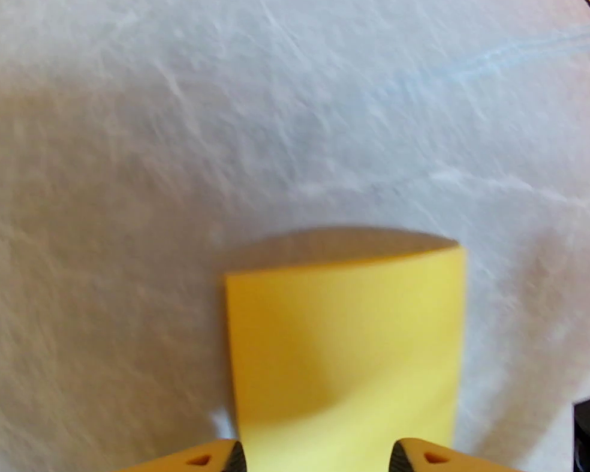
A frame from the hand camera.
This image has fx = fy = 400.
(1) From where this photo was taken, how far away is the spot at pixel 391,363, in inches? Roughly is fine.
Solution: Roughly 5 inches.
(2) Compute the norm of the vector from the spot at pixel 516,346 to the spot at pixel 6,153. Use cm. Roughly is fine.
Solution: Roughly 22 centimetres.
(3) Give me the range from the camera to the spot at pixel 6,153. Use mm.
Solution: Roughly 68 millimetres.
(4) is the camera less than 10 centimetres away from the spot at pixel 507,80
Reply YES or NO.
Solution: NO.
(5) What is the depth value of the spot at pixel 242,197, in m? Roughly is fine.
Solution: Roughly 0.10 metres.
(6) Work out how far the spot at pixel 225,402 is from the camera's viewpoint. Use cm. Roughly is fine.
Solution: Roughly 10 centimetres.
